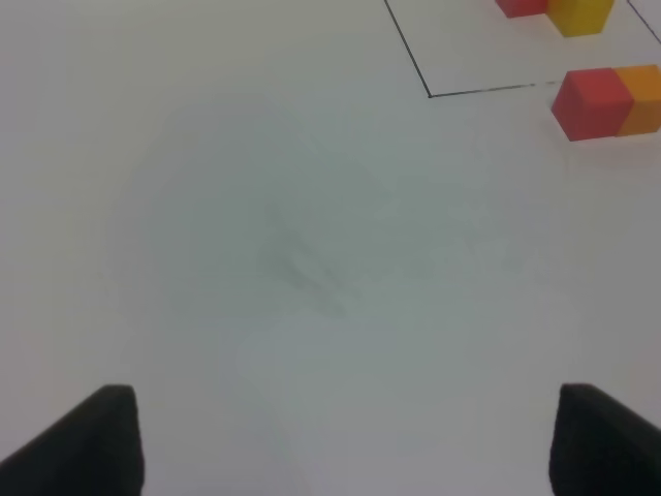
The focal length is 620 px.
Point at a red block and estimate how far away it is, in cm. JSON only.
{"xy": [591, 102], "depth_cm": 42.7}
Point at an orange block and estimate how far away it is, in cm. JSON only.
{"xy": [642, 98], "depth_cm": 42.1}
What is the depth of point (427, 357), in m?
0.344
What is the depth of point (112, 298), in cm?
35.3
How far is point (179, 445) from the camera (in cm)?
30.6
